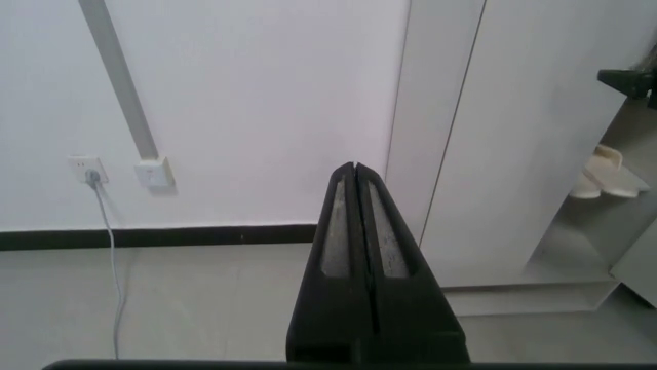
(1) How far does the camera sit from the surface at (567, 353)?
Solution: The surface at (567, 353) sits about 73.2cm away.
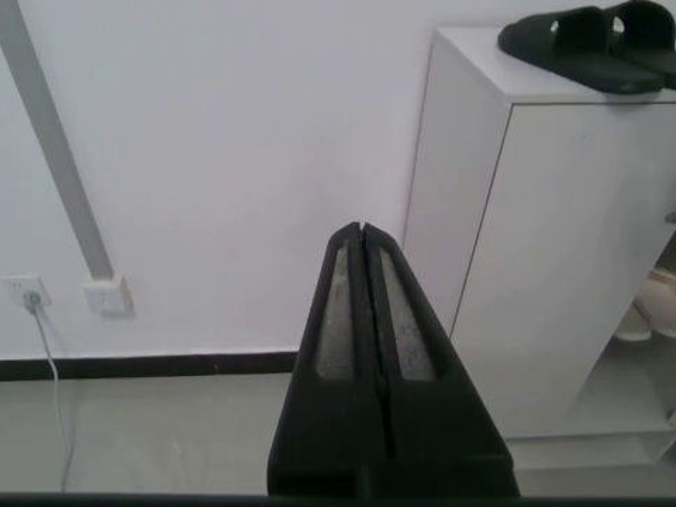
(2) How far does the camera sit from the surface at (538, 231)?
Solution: The surface at (538, 231) sits about 49.4cm away.
